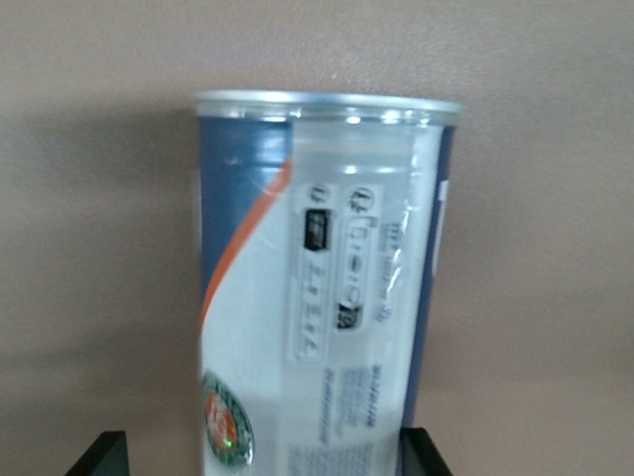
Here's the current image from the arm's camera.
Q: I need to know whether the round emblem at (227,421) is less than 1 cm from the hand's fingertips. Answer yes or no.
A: no
